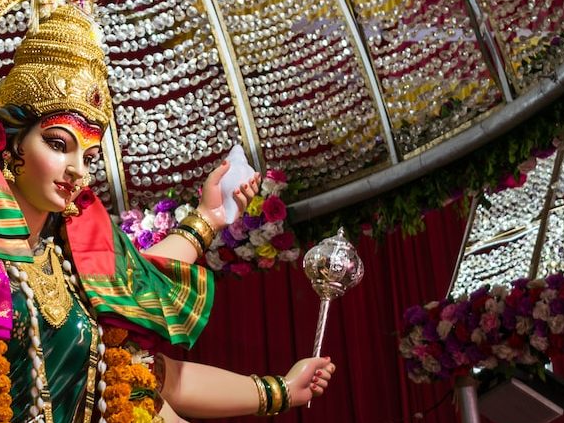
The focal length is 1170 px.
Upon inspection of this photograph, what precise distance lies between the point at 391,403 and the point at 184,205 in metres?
2.06

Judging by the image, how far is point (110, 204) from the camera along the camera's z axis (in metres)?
4.70

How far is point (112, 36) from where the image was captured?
4.63 metres

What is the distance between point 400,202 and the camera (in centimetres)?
446

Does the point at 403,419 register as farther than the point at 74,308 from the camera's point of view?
Yes

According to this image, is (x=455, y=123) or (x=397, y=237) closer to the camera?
(x=455, y=123)

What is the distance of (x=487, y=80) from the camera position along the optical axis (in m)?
4.26

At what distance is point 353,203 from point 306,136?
0.33 m

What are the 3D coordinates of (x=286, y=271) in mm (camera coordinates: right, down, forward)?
(22, 314, 6128)

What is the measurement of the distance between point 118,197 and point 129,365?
1.78 metres

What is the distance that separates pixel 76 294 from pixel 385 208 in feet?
5.74

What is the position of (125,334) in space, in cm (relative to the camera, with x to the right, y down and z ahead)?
(-41, 32, 302)

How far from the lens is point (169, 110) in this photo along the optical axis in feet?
15.4

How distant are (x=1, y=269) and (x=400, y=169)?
1970mm

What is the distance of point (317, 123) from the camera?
4602mm

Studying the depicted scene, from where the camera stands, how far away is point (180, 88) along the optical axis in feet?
15.3

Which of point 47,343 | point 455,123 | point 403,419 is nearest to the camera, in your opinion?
point 47,343

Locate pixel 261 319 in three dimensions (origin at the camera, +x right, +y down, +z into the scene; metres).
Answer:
(-0.11, 0.57, 6.16)

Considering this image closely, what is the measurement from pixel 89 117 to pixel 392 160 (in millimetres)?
1734

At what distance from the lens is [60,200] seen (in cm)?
297

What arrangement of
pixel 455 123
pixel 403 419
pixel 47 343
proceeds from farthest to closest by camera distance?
pixel 403 419, pixel 455 123, pixel 47 343

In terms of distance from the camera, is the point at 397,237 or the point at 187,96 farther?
the point at 397,237

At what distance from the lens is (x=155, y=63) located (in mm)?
4672
